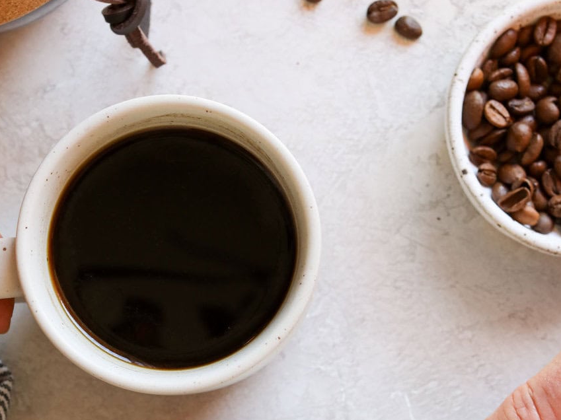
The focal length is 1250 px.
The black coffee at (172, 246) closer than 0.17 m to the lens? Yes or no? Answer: no
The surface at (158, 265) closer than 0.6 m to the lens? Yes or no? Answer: yes
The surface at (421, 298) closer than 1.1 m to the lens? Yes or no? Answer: yes
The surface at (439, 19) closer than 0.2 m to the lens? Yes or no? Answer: no
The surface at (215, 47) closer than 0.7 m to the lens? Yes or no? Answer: yes
